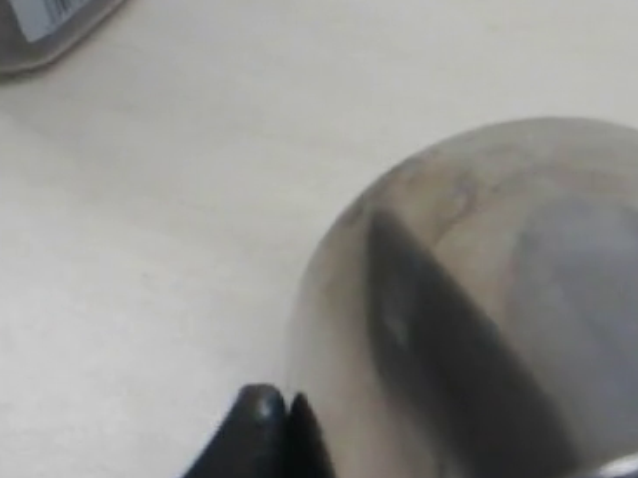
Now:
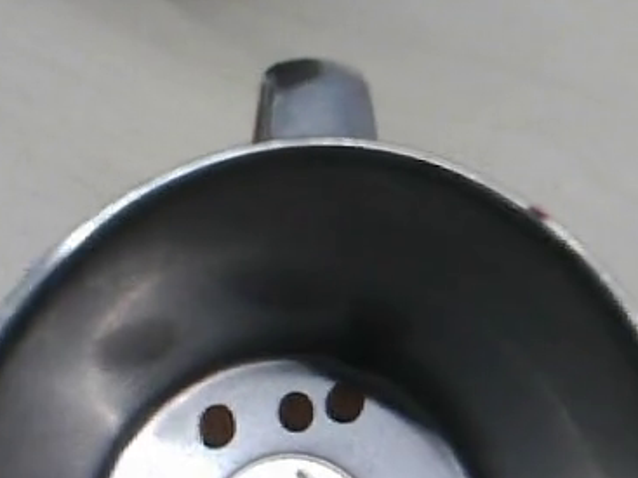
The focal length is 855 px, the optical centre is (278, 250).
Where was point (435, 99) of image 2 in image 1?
[278, 193]
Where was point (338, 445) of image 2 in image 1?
out of view
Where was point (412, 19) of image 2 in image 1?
[252, 101]
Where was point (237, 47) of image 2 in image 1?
[54, 147]
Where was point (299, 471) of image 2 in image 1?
out of view
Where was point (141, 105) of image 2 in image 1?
out of view
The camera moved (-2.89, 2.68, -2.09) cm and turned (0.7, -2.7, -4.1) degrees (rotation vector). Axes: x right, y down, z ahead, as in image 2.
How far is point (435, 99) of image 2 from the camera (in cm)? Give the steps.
Match in image 1: (278, 193)
Lens distortion: small
Corrected for the turn = (278, 193) rotated by (-0.7, 2.7, 4.1) degrees = (322, 205)
Parallax in x = 322 − 435 = -113 px
Pixels from centre = 322 − 278 = 44 px
Depth = (focal length × move right − pixels from centre × move ahead) / parallax = (855 × (-2.89) − 44 × (-2.09)) / (-113) = (-2470.95 − (-91.96)) / (-113) = -2378.99 / (-113) = 21.1 cm
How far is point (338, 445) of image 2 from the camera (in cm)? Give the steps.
Match in image 1: out of view, so can't triangulate
Depth by eye ≈ 11.4 cm
